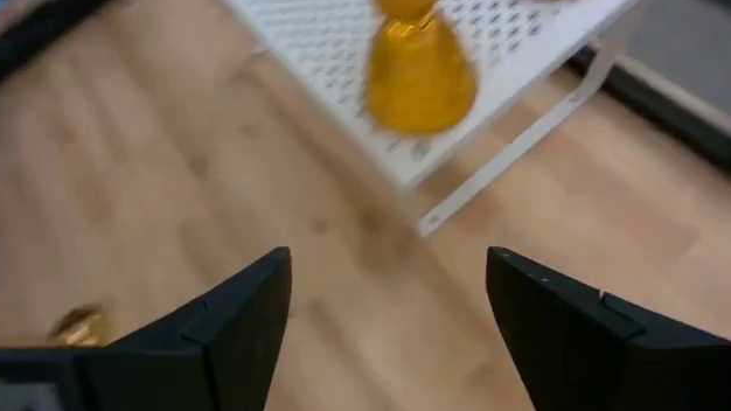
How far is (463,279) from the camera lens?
319mm

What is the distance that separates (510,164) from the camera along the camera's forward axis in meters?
0.343

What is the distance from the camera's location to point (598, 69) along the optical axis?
31.6 cm

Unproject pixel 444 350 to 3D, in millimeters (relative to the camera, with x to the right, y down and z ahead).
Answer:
(63, 117, 304)

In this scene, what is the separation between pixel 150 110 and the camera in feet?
1.517

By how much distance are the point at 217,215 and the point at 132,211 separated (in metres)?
0.110

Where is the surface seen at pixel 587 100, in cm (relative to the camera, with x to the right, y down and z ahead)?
(20.5, -9.7, 34.7)

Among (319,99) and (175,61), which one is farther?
(175,61)

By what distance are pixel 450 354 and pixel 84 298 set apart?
376 millimetres

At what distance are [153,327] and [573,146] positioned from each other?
0.360 metres

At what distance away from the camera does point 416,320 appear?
31.6 cm

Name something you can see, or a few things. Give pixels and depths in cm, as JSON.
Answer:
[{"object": "squat holder", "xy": [420, 70], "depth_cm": 19.1}]

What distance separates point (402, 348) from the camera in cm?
31.1

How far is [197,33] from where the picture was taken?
0.490 meters

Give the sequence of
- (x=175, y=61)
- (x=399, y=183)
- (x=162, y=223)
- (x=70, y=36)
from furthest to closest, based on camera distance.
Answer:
(x=70, y=36), (x=175, y=61), (x=162, y=223), (x=399, y=183)

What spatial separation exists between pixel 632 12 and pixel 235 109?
0.377 m

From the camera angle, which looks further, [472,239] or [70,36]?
[70,36]

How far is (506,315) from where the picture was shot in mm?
94
